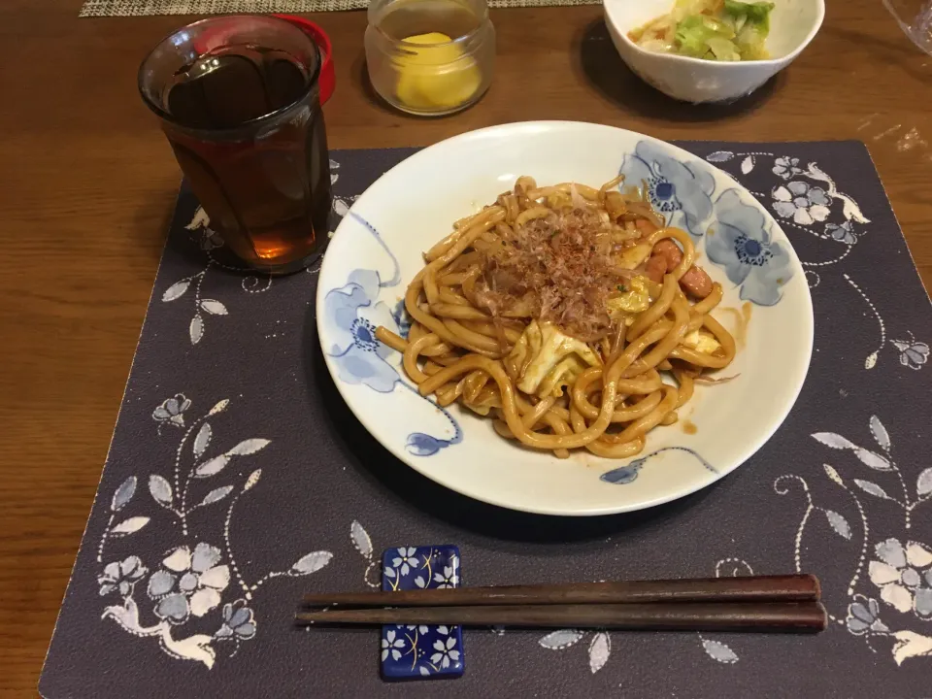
Q1. How broad is the white plate? In cm, please. Answer in a sentence.
A1. The real-world width of the white plate is close to 23.2 cm.

Q2. I want to know how far the wooden chopstick at 598,616 is from the camera. In cm, please. Answer in a sentence.
A2. The wooden chopstick at 598,616 sits 32.8 cm from the camera.

Q3. Looking at the picture, what's the actual width of the chopstick rest? In cm, please. Answer in a sentence.
A3. To fit around the chopstick rest, the fingers should spread 3.2 cm.

Q4. If you measured the pair of chopsticks with a tape, what would you get along its longest side? In cm, please. Answer in a sentence.
A4. The object referred to as the pair of chopsticks is roughly 20.9 cm long.

Q5. What distance is the stir-fried udon noodle at 563,319 from the camera at? In cm, please. Answer in a sentence.
A5. Measured from the camera, the stir-fried udon noodle at 563,319 is 39.4 cm away.

Q6. the stir-fried udon noodle at 563,319 how wide
In cm, please. Answer in a sentence.
A6. The stir-fried udon noodle at 563,319 is roughly 17.1 cm across.

Q7. open gripper how much for the wooden chopstick at 598,616? In cm, please. Answer in a sentence.
A7. The physical width of the wooden chopstick at 598,616 comes out to 0.8 cm.

